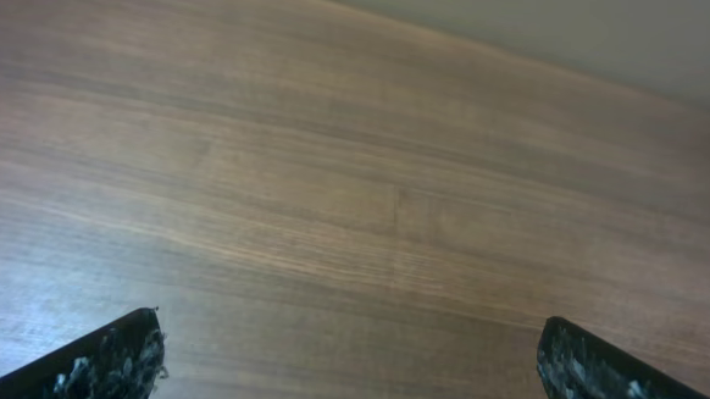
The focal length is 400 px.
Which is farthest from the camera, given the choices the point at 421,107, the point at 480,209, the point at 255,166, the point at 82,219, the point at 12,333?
the point at 421,107

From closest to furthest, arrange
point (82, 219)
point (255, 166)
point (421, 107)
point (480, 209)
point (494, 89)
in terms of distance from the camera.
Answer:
point (82, 219), point (255, 166), point (480, 209), point (421, 107), point (494, 89)

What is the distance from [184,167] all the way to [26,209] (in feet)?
0.336

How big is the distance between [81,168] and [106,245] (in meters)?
0.070

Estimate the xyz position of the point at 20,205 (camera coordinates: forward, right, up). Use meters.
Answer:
(0.260, -0.222, -0.004)

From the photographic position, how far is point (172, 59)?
375mm

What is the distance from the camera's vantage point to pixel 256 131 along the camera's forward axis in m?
0.345

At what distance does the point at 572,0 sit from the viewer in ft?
1.572

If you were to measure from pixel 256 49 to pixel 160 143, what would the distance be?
0.515 ft

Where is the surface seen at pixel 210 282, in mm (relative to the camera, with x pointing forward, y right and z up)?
(258, -94, -54)

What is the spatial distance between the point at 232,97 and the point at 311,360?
0.242 meters

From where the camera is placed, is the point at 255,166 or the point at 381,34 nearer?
the point at 255,166

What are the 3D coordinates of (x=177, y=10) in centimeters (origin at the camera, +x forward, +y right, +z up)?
(42.1, -19.1, 20.4)

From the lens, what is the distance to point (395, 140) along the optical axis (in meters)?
0.376

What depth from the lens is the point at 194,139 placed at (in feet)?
1.062

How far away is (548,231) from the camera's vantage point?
352mm

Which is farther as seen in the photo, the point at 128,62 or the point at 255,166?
the point at 128,62

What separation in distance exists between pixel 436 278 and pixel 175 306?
0.180 metres

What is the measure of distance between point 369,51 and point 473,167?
18.6cm

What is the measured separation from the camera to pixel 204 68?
1.232ft

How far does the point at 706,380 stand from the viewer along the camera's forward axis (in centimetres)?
29.9

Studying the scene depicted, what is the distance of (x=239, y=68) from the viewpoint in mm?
387

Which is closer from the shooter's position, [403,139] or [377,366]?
[377,366]
